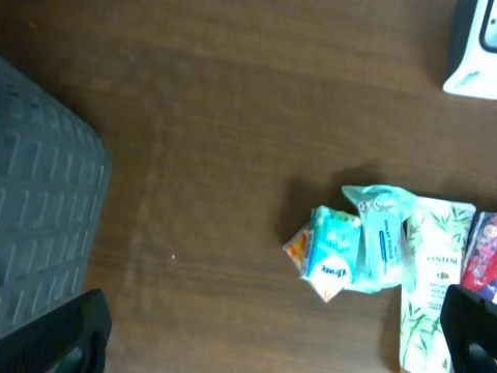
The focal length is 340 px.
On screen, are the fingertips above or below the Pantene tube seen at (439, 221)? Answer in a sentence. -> In the photo, the fingertips are below the Pantene tube seen at (439, 221).
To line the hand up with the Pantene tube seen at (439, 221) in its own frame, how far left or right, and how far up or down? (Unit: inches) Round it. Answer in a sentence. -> The in-plane displacement from the gripper axis to the Pantene tube seen at (439, 221) amounts to 7 inches to the right and 5 inches down.
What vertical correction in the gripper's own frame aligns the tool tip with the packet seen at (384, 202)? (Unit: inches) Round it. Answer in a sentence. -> The gripper's vertical error to the packet seen at (384, 202), expressed in its own frame, is 4 inches down.
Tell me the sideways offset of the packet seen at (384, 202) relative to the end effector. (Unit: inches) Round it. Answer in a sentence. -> The left-right offset of the packet seen at (384, 202) with respect to the end effector is 4 inches to the right.
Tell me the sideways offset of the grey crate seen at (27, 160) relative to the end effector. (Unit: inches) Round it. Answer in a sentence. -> The left-right offset of the grey crate seen at (27, 160) with respect to the end effector is 7 inches to the left.
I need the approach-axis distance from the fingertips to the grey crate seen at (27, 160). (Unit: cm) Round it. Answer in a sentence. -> Counting only the direction the gripper points, the grey crate seen at (27, 160) is ahead of the jaw tips by 14 centimetres.
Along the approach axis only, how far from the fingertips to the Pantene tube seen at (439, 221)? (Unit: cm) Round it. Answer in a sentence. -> Only counting the approach direction, the Pantene tube seen at (439, 221) is forward of the fingertip plane by 25 centimetres.
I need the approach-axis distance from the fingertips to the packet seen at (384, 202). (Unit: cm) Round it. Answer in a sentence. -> In the pointing direction, the distance still to close between the jaws and the packet seen at (384, 202) is 24 centimetres.
